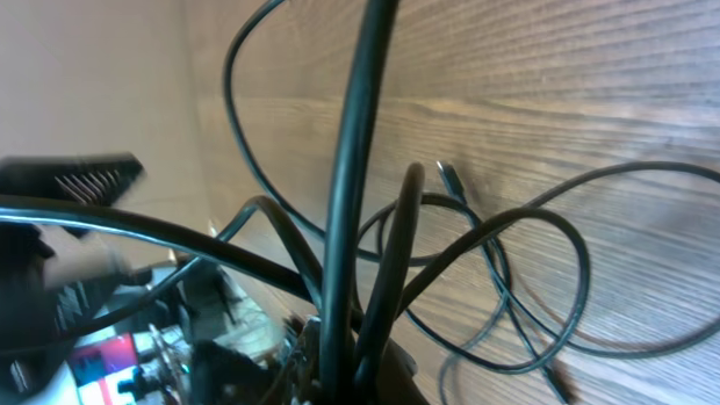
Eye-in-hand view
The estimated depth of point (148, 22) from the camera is 0.794 m.
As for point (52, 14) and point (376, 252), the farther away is point (52, 14).
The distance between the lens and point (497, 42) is 0.266 m.
